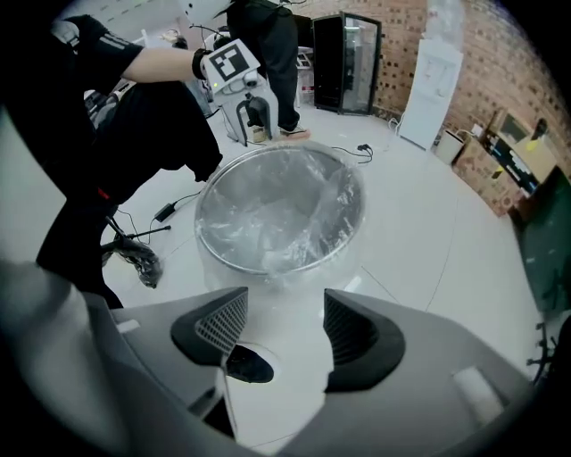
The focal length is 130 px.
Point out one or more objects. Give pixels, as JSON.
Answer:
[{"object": "basket", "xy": [267, 265]}]

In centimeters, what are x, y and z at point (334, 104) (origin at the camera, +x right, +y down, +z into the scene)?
(51.9, -128.9, 113.0)

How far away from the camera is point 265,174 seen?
10.95 inches

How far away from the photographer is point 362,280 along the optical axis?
14.25 inches

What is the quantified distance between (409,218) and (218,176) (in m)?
0.687

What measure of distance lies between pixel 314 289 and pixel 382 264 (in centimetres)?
24.0

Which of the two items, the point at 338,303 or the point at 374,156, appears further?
the point at 374,156

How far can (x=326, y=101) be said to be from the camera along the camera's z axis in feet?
3.794

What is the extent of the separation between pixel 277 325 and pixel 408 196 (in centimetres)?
75.5

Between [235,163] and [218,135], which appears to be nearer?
[235,163]

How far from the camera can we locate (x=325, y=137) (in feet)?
2.781

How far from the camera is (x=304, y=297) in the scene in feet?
1.181

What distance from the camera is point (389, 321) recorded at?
0.159 ft

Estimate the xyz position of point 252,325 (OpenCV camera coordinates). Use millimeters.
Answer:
(-99, 295, 330)

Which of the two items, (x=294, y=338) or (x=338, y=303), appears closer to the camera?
(x=338, y=303)

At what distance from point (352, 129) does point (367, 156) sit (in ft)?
1.457

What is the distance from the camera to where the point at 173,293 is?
1.287 ft

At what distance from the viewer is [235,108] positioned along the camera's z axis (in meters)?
0.204
